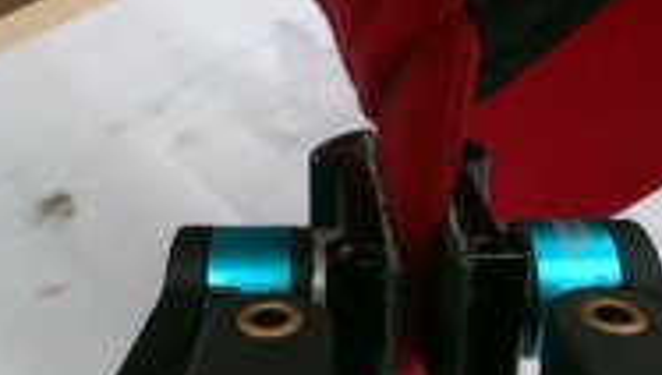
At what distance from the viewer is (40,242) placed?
1.168ft

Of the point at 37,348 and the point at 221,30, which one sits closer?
the point at 37,348

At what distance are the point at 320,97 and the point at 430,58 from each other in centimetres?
26.8

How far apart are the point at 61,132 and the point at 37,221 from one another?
2.73 inches

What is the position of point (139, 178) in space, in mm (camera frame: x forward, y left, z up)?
(380, 95, 5)

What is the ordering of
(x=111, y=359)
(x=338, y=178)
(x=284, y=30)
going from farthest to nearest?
1. (x=284, y=30)
2. (x=111, y=359)
3. (x=338, y=178)

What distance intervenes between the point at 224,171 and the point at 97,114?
3.97 inches

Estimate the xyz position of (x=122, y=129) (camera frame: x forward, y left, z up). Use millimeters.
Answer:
(415, 114, 32)

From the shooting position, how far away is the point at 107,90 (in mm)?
445

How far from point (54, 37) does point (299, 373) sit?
490mm

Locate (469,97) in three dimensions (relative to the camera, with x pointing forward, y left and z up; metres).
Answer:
(0.085, -0.015, 0.010)

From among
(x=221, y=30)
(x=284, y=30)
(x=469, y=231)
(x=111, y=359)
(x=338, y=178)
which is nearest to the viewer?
(x=469, y=231)

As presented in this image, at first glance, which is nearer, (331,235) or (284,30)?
(331,235)

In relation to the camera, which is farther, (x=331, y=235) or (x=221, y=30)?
(x=221, y=30)

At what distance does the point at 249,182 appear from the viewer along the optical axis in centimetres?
36.6

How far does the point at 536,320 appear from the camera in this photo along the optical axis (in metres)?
0.083

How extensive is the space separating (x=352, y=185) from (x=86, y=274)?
26.3 cm

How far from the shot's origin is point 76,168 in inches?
15.50

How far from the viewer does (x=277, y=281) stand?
0.276 ft

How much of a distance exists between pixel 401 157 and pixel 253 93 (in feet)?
1.113

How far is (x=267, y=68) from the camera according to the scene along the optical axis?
1.435ft

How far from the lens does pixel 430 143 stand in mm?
87

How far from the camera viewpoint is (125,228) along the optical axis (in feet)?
1.164
